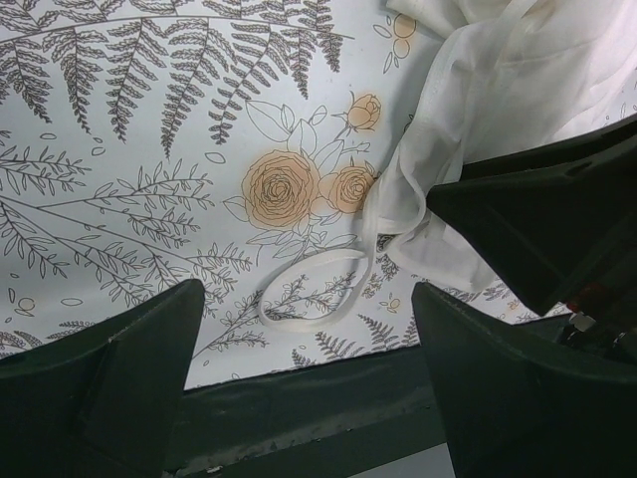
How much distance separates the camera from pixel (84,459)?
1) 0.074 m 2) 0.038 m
1
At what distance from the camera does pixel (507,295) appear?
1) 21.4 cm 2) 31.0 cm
2
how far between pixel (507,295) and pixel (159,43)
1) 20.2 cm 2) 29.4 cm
2
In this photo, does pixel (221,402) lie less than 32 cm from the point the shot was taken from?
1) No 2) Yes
2
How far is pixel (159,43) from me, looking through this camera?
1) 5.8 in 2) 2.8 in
1
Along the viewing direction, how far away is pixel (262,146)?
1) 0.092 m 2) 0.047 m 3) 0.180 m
3
